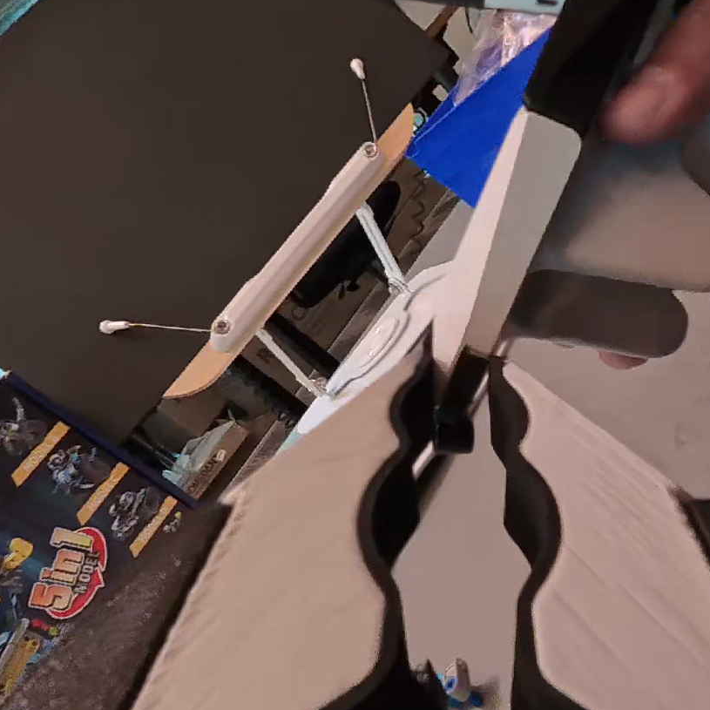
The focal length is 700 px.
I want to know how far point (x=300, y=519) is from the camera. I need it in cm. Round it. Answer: 9
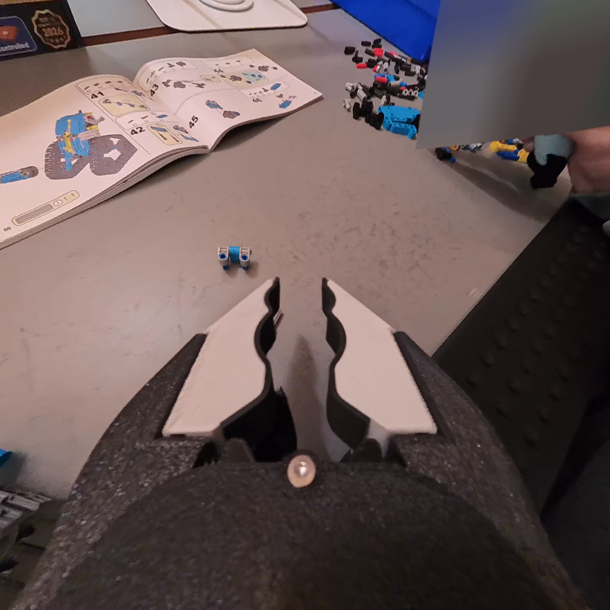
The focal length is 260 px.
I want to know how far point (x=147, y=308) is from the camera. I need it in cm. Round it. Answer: 18
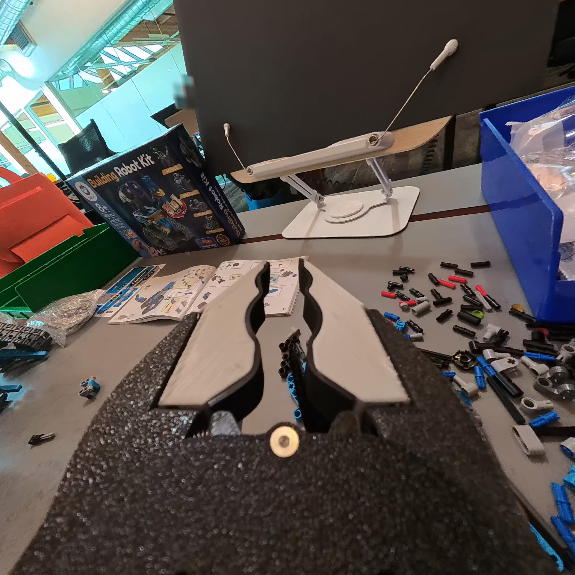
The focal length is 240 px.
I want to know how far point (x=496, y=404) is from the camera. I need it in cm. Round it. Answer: 17
